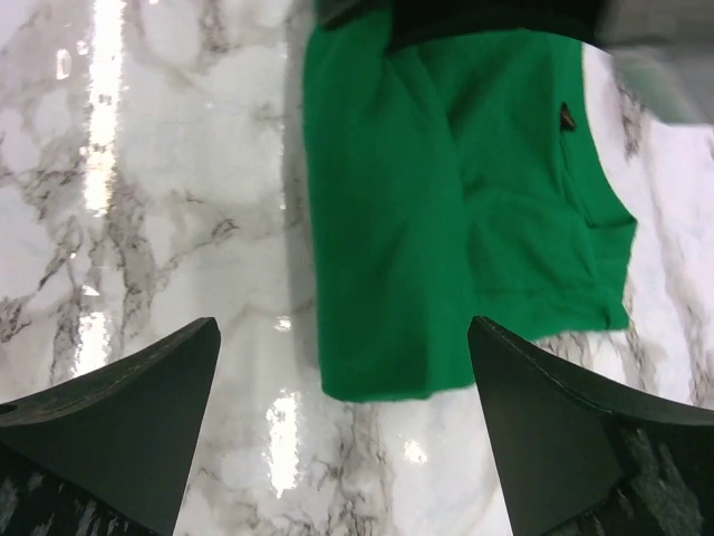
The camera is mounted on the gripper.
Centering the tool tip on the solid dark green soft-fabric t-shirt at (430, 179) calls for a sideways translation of 3.7 centimeters right.
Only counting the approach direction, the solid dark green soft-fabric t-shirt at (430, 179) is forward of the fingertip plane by 7.4 centimeters.
